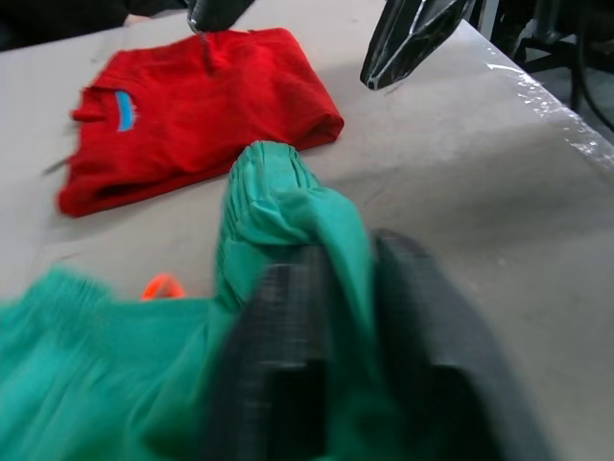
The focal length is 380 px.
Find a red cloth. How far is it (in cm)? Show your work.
Position in the image: (201, 109)
Opposite edges: (79, 141), (311, 70)
Span in pixels = √((311 - 79)² + (141 - 70)²) = 243 px
Actual span ≈ 19.8 cm
Depth = focal length · actual span / span in pixels = 380 · 19.8 / 243 = 31.0 cm
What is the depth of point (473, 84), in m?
0.31
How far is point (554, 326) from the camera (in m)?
0.17
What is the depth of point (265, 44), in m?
0.35
